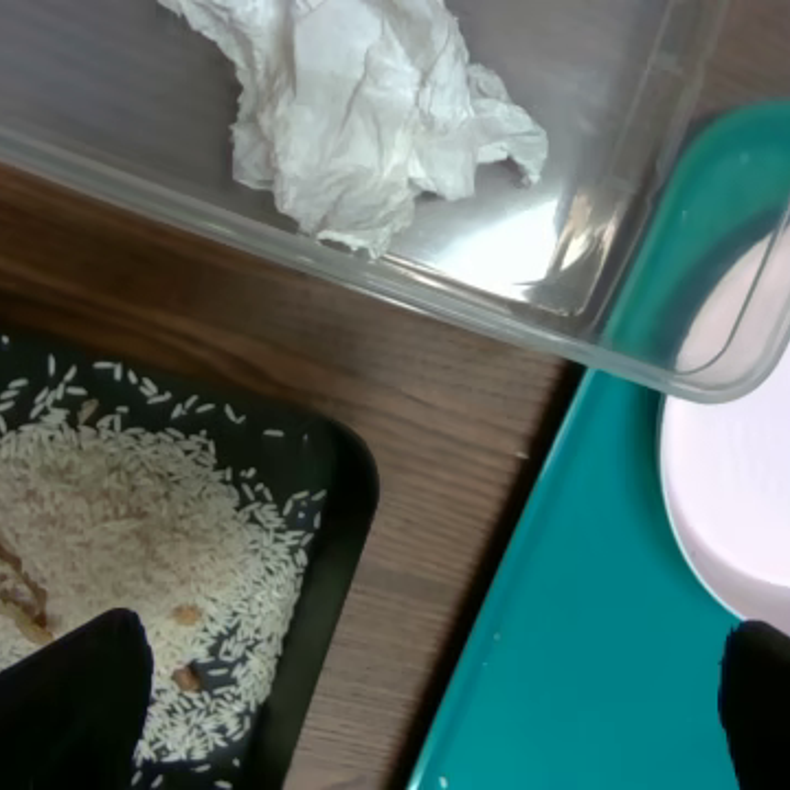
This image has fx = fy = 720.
In the gripper's forward direction, the gap from the tips to the white napkin at [376, 117] measures 155 mm.
To center the white napkin at [376, 117] on the tool axis, the gripper moves 18 mm to the left and 54 mm up.
